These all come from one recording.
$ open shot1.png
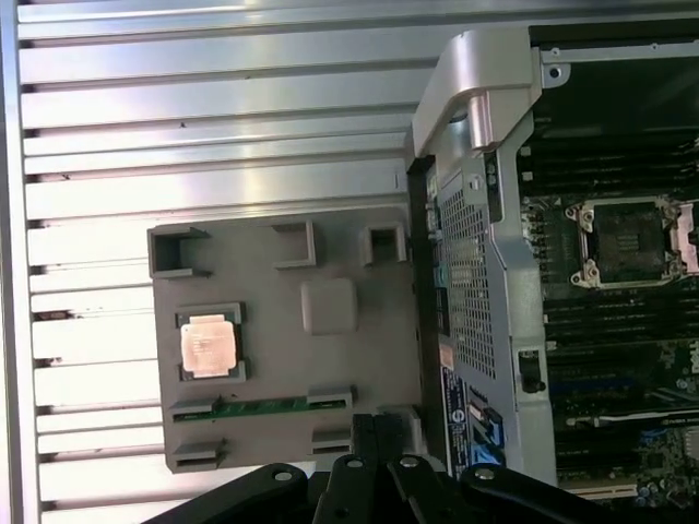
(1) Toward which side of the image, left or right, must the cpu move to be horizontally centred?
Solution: right
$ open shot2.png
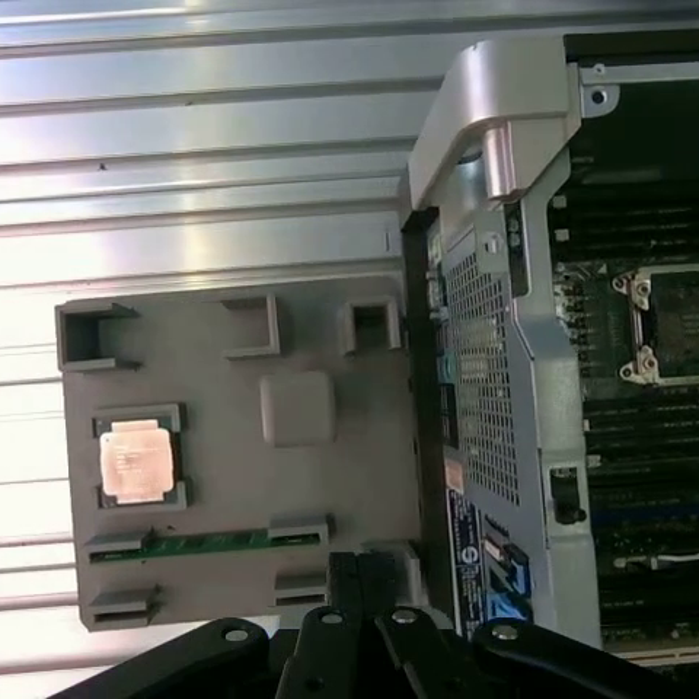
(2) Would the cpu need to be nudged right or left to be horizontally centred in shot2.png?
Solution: right
